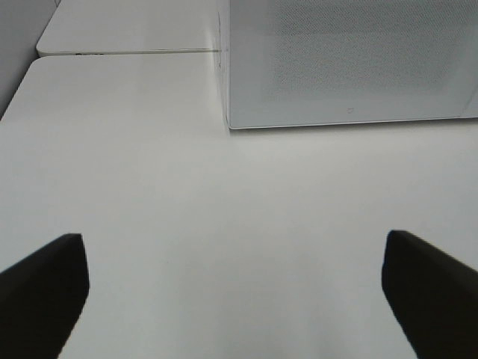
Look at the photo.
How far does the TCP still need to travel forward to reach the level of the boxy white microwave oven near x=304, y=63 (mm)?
The boxy white microwave oven near x=304, y=63: 343 mm.

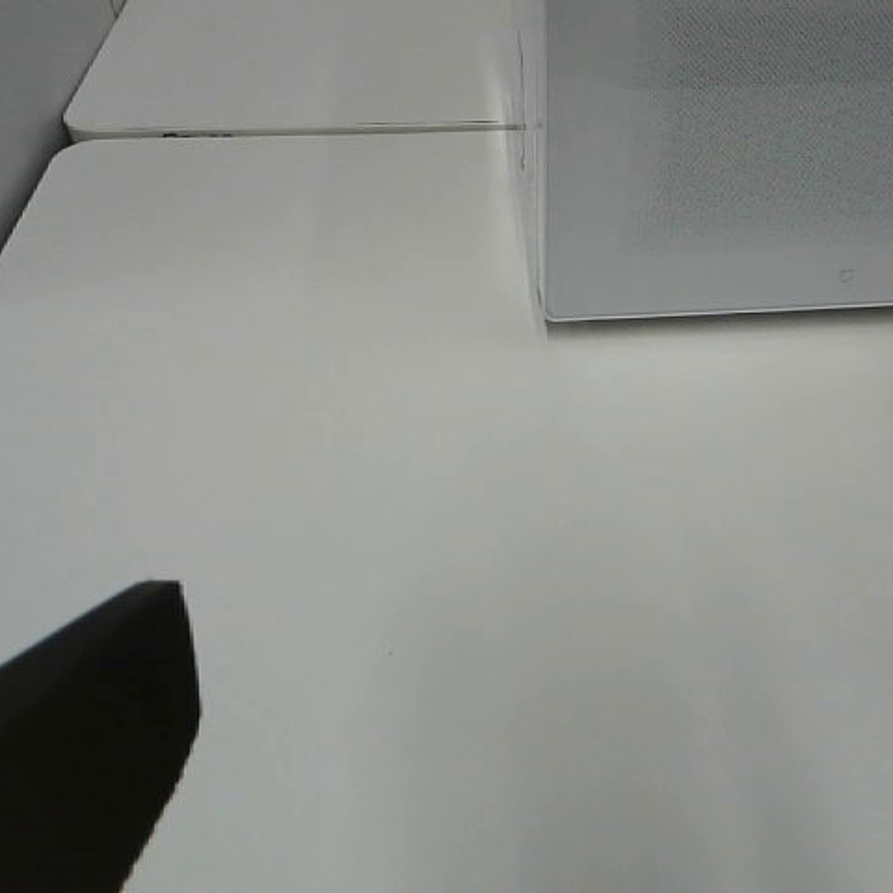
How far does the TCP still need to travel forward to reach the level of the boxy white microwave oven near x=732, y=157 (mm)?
The boxy white microwave oven near x=732, y=157: 343 mm.

